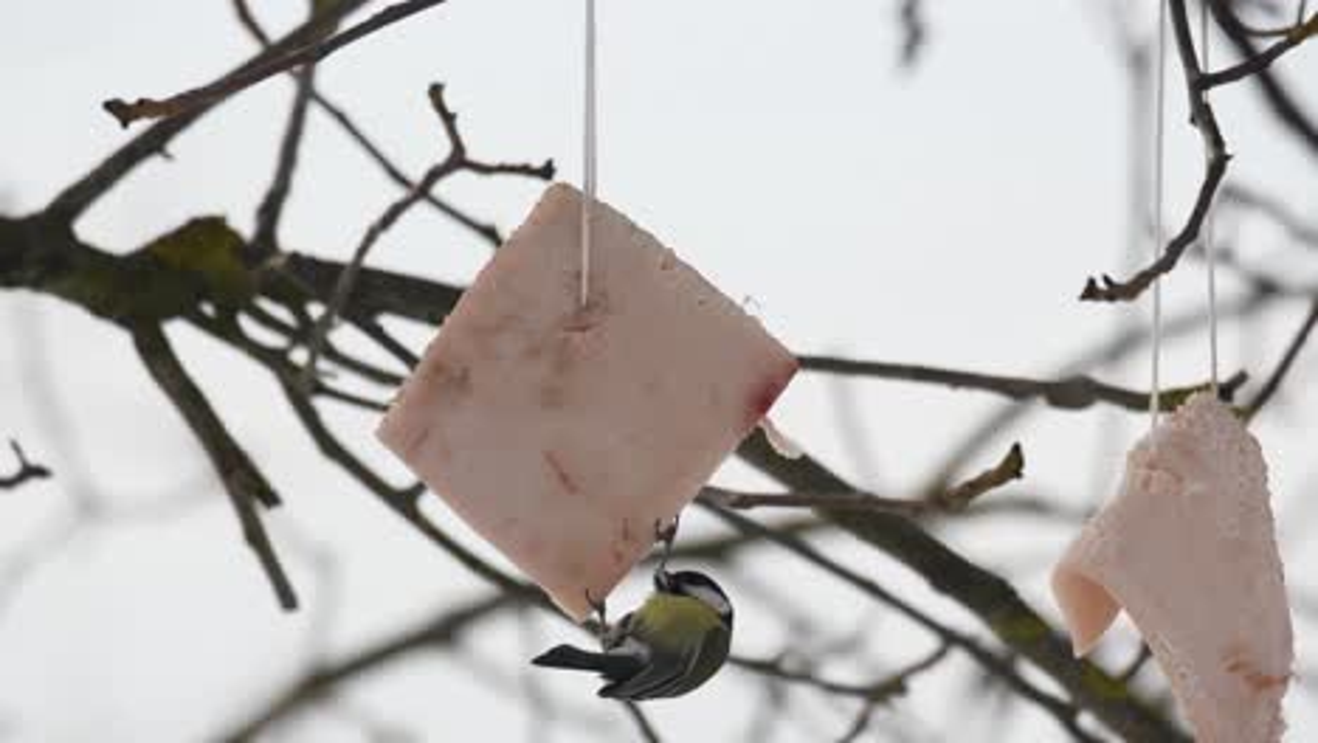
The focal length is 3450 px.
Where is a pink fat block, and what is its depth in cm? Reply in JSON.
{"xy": [581, 395], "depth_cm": 218.2}
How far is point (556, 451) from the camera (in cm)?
218.3
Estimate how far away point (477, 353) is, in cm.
217.5
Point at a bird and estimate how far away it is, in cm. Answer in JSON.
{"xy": [657, 640], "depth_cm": 208.1}
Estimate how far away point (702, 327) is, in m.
2.205
